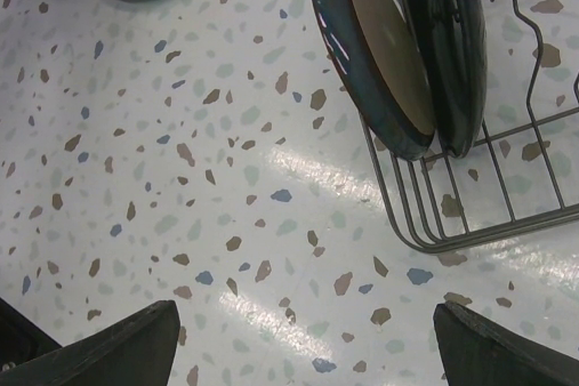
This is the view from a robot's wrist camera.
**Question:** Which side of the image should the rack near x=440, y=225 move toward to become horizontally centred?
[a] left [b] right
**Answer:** [a]

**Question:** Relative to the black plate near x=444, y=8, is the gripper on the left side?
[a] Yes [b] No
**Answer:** [a]

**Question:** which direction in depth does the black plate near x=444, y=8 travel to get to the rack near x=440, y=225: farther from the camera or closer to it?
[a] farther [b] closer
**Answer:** [a]

